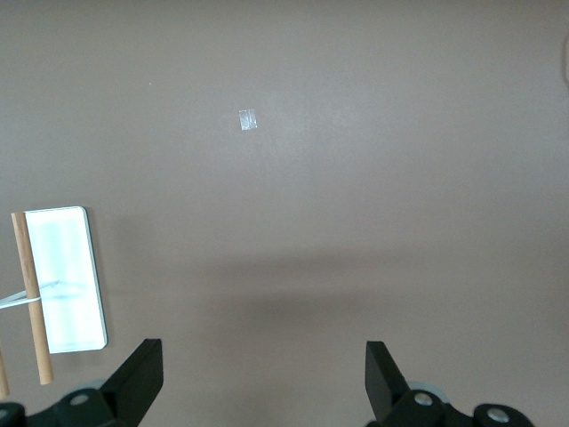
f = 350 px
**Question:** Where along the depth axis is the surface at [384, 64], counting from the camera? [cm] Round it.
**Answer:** It's about 52 centimeters away.

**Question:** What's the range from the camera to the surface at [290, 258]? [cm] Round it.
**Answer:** 56 centimeters from the camera.

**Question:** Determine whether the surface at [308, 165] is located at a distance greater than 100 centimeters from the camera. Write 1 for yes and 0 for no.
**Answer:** 0

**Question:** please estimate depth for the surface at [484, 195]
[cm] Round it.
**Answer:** The depth is 54 centimeters.

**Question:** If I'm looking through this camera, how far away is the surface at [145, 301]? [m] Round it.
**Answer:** Approximately 0.57 meters.

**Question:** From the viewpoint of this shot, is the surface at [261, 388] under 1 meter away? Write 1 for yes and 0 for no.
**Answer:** 1

